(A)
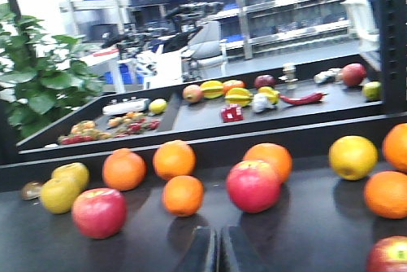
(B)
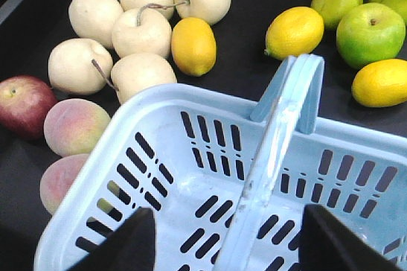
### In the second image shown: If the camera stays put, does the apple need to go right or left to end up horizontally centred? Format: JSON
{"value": "right"}

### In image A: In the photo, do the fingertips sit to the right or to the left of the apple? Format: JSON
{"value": "left"}

